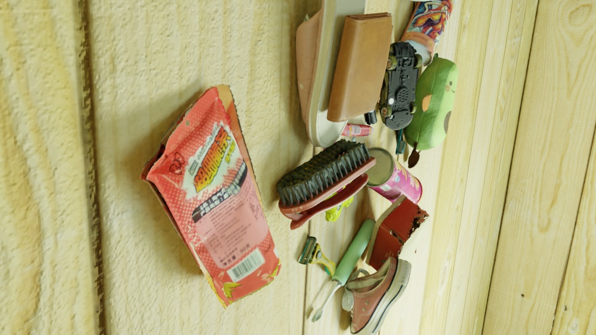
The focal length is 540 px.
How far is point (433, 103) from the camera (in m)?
1.05
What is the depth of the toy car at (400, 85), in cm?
94.4
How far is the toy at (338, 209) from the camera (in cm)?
82.8
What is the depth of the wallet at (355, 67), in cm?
68.1
